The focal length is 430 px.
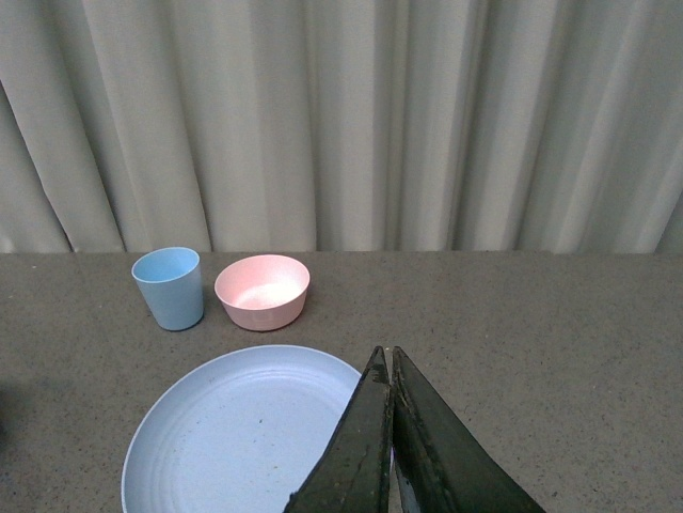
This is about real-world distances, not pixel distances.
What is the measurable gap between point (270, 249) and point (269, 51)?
0.289 m

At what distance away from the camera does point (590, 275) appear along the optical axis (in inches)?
24.39

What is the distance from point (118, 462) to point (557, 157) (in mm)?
670

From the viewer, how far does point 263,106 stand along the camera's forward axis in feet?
1.810

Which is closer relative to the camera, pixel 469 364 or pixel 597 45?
pixel 469 364

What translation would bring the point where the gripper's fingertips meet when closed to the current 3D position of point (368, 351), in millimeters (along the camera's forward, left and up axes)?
(388, -23, -80)

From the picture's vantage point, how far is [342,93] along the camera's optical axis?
0.570 m

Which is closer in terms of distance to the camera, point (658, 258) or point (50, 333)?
point (50, 333)

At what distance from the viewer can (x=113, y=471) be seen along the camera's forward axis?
366 millimetres

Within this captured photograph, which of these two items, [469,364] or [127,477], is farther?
[469,364]

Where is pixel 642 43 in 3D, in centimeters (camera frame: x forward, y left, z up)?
(52.5, -37.5, 27.2)

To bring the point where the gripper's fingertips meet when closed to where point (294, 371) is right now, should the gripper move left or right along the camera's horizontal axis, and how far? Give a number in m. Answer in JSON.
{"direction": "left", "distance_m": 0.058}

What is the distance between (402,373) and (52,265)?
730 millimetres

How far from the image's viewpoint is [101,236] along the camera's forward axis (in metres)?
0.668

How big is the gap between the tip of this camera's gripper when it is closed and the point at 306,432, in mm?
318

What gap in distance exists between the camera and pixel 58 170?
0.591 meters

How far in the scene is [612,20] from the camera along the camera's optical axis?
1.713 ft

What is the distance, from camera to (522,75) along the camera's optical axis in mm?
554

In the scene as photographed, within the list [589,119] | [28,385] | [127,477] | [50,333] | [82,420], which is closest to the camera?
[127,477]

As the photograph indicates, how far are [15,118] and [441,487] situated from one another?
70.2 centimetres

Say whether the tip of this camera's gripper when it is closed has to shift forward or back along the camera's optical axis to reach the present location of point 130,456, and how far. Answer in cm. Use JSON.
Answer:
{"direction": "forward", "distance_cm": 24.4}

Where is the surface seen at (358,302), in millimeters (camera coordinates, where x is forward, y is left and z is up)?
(568, -21, -55)

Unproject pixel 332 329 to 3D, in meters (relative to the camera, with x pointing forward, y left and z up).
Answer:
(0.520, 0.012, -0.083)

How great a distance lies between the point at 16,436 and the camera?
0.398 metres

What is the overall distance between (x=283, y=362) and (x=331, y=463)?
0.395 meters

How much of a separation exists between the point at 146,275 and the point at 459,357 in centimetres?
38.1

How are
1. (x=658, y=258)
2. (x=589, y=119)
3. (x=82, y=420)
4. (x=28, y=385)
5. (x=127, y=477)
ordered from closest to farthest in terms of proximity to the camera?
(x=127, y=477) → (x=82, y=420) → (x=28, y=385) → (x=589, y=119) → (x=658, y=258)
